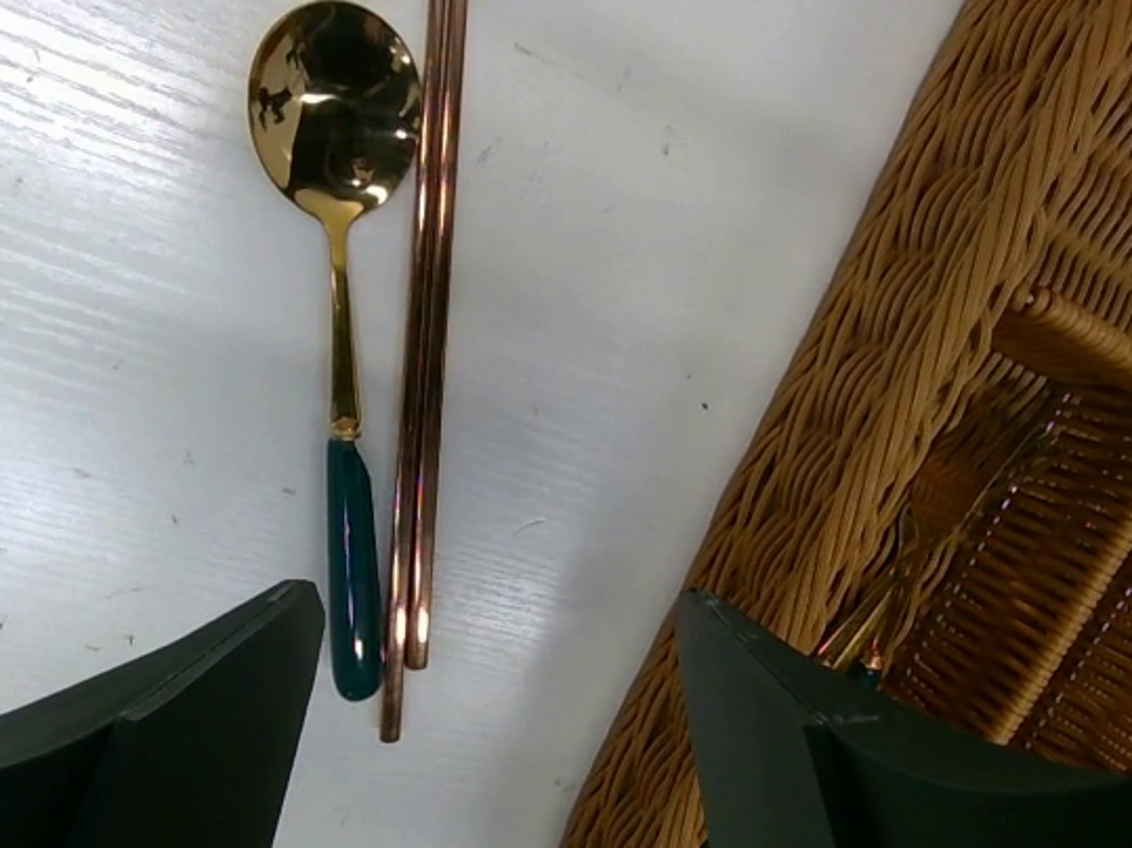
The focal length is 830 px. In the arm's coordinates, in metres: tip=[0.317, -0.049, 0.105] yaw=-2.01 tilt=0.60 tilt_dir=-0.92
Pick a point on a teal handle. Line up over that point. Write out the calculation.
Teal handle: at (353, 578)
Where the gripper would land: (406, 462)
Gap right in the image ≈ -0.016 m
Gap up in the image ≈ -0.032 m
Image right, in the arm's axes = (cos(yaw), sin(yaw)) = (cos(-2.01), sin(-2.01)) = (-0.425, -0.905)
Image up, in the arm's axes = (-sin(yaw), cos(yaw)) = (0.905, -0.425)
Move = gap right × image right + gap up × image up = -0.016 × (-0.425, -0.905) + (-0.032) × (0.905, -0.425) = (-0.022, 0.028) m
Goal = tip + move = (0.317, -0.049) + (-0.022, 0.028) = (0.295, -0.021) m
Length of the move = √((-0.022)² + 0.028²) = 0.036 m
Already lined up (within 0.02 m)? 0.036 ≥ 0.02, so no
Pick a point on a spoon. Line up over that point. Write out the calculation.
Spoon: at (337, 93)
Where the gripper would land: (406, 462)
Gap right in the image ≈ -0.015 m
Gap up in the image ≈ 0.089 m
Image right, in the arm's axes = (cos(yaw), sin(yaw)) = (cos(-2.01), sin(-2.01)) = (-0.425, -0.905)
Image up, in the arm's axes = (-sin(yaw), cos(yaw)) = (0.905, -0.425)
Move = gap right × image right + gap up × image up = -0.015 × (-0.425, -0.905) + 0.089 × (0.905, -0.425) = (0.087, -0.024) m
Goal = tip + move = (0.317, -0.049) + (0.087, -0.024) = (0.404, -0.073) m
Length of the move = √(0.087² + (-0.024)²) = 0.090 m
Already lined up (within 0.02 m)? 0.090 ≥ 0.02, so no
